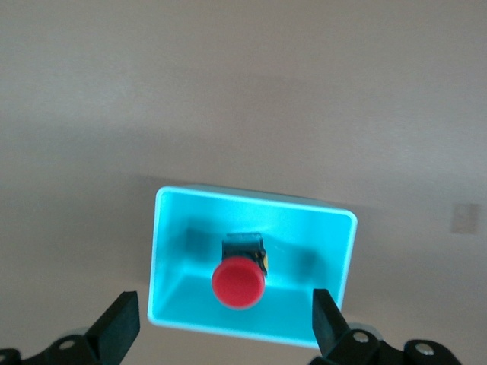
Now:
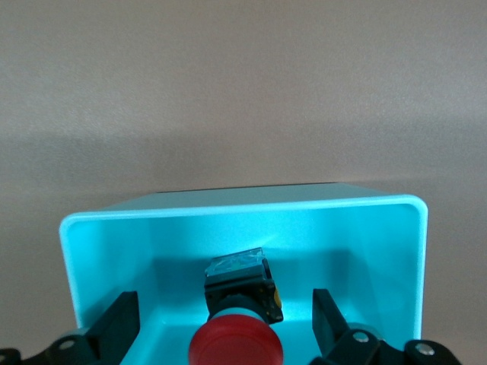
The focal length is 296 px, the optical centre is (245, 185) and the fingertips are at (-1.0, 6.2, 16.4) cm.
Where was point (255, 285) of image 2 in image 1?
[254, 251]
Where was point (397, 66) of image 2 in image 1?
[367, 133]
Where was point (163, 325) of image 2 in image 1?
[184, 273]
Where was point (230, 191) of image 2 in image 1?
[248, 191]
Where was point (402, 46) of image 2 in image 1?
[372, 122]
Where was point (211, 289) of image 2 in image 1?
[226, 249]
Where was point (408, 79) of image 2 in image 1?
[373, 143]
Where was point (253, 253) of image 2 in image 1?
[254, 235]
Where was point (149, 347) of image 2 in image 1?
[175, 283]
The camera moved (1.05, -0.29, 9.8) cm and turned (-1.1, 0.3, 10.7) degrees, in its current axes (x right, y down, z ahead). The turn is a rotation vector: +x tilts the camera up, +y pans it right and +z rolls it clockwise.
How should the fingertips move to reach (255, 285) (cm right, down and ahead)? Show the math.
Match in image 1: (254, 251)
Lens distortion: small
Corrected for the turn = (254, 251) rotated by (1.1, -0.3, -10.7) degrees = (264, 242)
Disparity in y = 242 − 285 = -43 px
Pixels from centre = 242 − 185 = 57 px
Depth = (focal length × move down − pixels from centre × move ahead) ÷ disparity = (296 × (-0.29) − 57 × 9.8) ÷ (-43) = (-85.84 − 558.6) ÷ (-43) = -644.44 ÷ (-43) = 15.0 cm
Right of the camera = (x − centre x) × depth ÷ focal length = (255 − 245) × 15.0 ÷ 296 = 0.5 cm
Down from the camera = (y − centre y) × depth ÷ focal length = (285 − 185) × 15.0 ÷ 296 = 5.1 cm
From the fingertips = (right, down, depth) − fingertips = (0.5, 5.1, 15.0) − (-1.0, 6.2, 16.4) = (1.5, -1.1, -1.4) cm
If I closed now, would that point be between the fingertips? maybe
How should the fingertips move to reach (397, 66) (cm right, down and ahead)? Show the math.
Match in image 1: (367, 133)
Lens distortion: small
Corrected for the turn = (367, 133) rotated by (1.1, -0.3, -10.7) degrees = (353, 106)
Disparity in x = 353 − 397 = -44 px
Pixels from centre = 353 − 245 = 108 px
Depth = (focal length × move right − pixels from centre × move ahead) ÷ disparity = (296 × 1.05 − 108 × 9.8) ÷ (-44) = (310.8 − 1058.4) ÷ (-44) = -747.6 ÷ (-44) = 17.0 cm
Right of the camera = (x − centre x) × depth ÷ focal length = (397 − 245) × 17.0 ÷ 296 = 8.7 cm
Down from the camera = (y − centre y) × depth ÷ focal length = (66 − 185) × 17.0 ÷ 296 = -6.8 cm
From the fingertips = (right, down, depth) − fingertips = (8.7, -6.8, 17.0) − (-1.0, 6.2, 16.4) = (9.7, -13.0, 0.6) cm
If I closed now, would that point be between the fingertips? no
